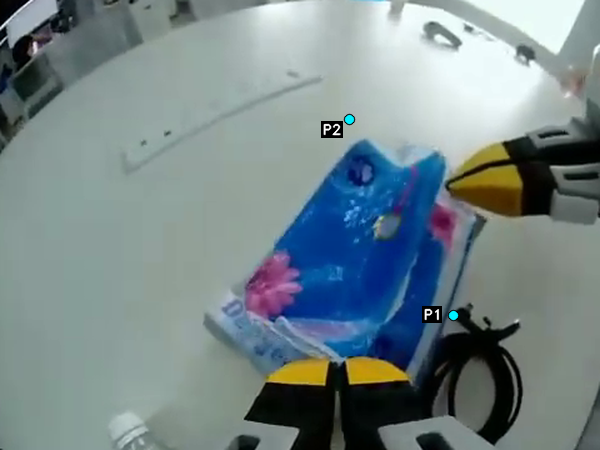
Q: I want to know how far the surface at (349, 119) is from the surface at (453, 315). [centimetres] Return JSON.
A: {"answer_cm": 24.2}
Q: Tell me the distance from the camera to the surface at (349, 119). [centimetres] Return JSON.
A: {"answer_cm": 29.8}
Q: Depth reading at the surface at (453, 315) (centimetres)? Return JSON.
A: {"answer_cm": 17.5}
